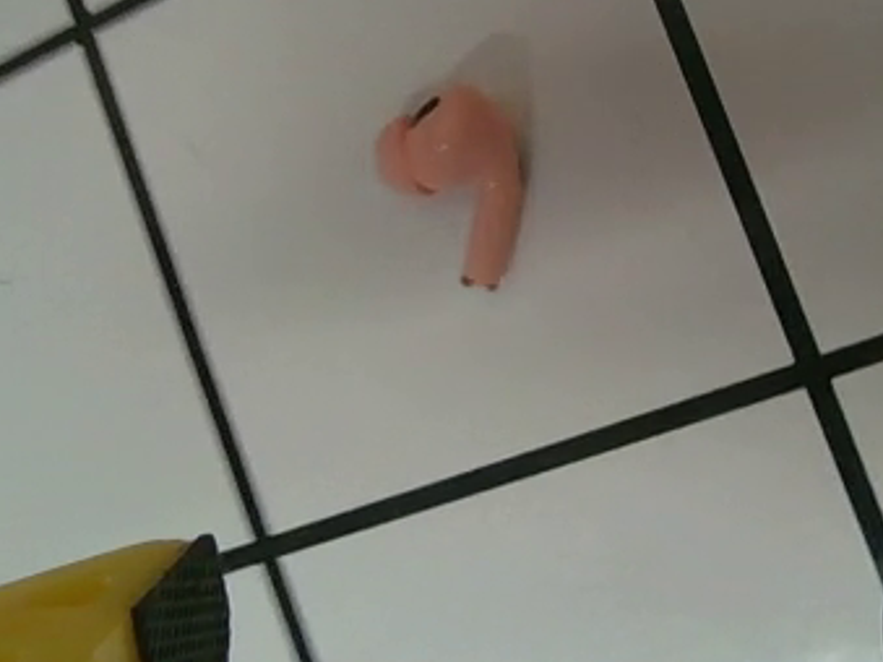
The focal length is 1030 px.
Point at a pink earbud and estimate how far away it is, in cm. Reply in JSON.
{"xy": [459, 142], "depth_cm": 15.6}
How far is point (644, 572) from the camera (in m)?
0.163
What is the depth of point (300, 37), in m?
0.176
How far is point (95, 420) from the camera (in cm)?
19.0
